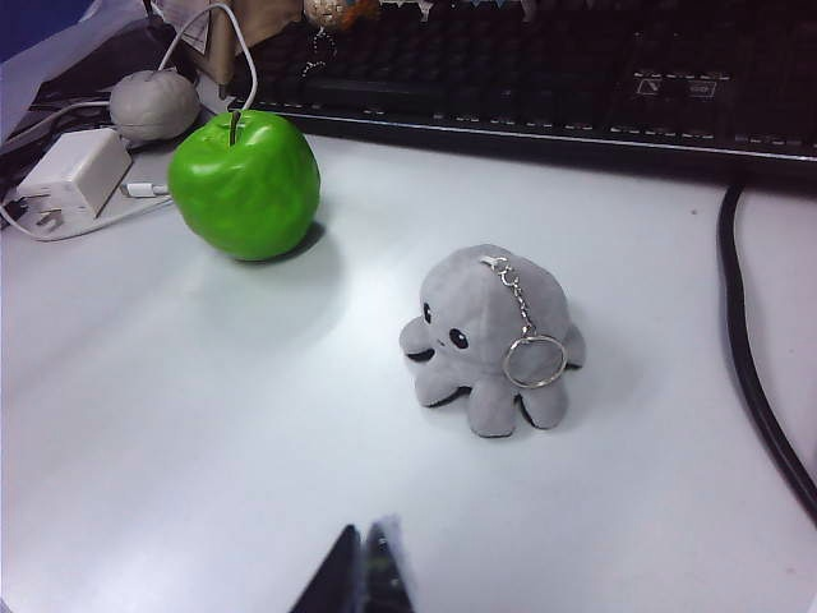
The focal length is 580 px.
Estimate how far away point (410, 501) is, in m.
0.229
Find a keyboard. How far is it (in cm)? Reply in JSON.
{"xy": [705, 86], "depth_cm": 33.1}
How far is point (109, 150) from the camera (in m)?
0.419
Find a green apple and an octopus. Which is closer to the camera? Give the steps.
Green apple: pixel (243, 175), depth ~ 29.7 cm
Octopus: pixel (469, 325), depth ~ 22.7 cm
Compare the depths: 22.7 < 29.7
Answer: octopus
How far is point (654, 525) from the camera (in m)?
0.209
